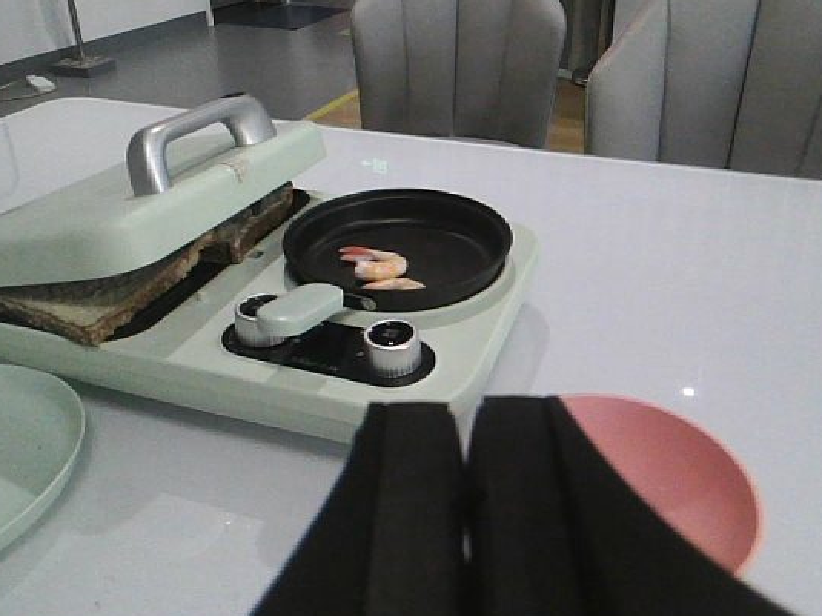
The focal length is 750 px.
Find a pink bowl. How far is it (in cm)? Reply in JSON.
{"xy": [689, 478], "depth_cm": 38.3}
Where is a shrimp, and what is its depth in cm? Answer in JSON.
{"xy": [375, 266], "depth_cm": 52.8}
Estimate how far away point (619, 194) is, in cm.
81.3
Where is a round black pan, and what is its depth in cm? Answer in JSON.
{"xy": [454, 240], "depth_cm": 58.9}
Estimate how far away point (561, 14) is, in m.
1.694
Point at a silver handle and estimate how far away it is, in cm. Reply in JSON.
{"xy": [241, 114], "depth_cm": 54.3}
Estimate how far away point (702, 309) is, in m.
0.606
